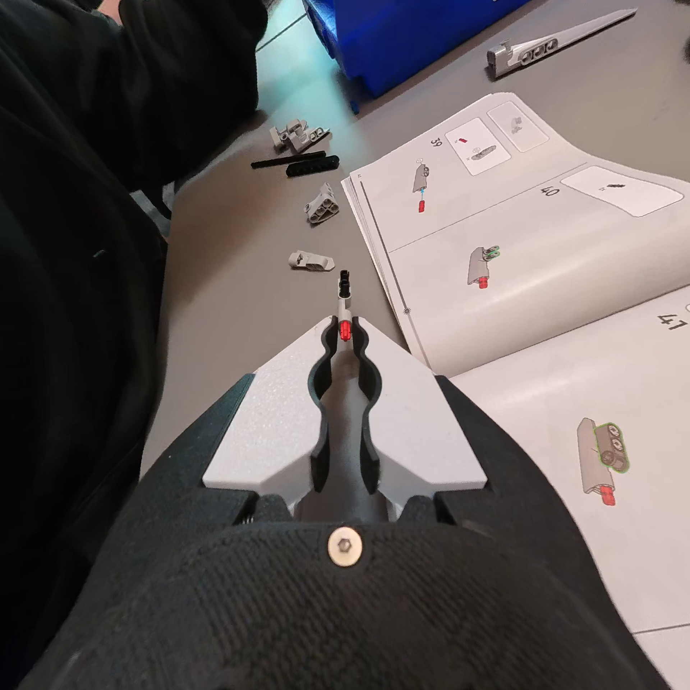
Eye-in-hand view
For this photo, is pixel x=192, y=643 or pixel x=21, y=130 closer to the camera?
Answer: Pixel x=192, y=643
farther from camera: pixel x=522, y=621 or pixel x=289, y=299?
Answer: Pixel x=289, y=299
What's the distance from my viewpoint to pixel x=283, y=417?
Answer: 3.1 in
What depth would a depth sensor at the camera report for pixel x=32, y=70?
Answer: 9.0 in
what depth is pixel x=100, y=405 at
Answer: 8.2 in
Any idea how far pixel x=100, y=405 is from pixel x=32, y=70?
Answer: 10.6 in
